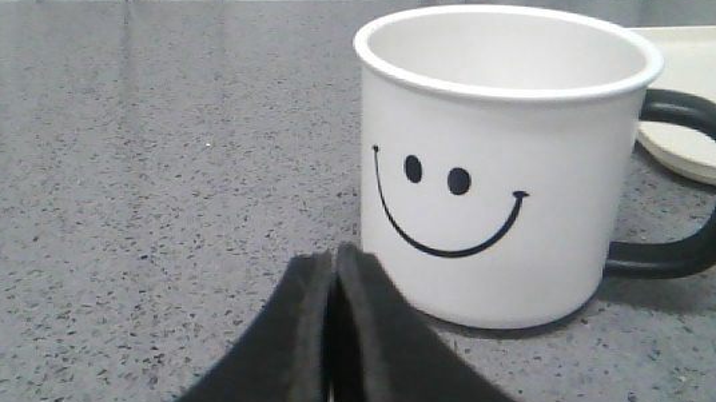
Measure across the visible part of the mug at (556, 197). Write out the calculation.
Actual size ~ 11.0 cm
Endpoints: (550, 9), (561, 316)
Size in the image = sqrt((561 - 550)**2 + (316 - 9)**2) = 307 px
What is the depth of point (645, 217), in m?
0.278
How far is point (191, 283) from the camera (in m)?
0.238
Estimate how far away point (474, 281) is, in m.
0.203
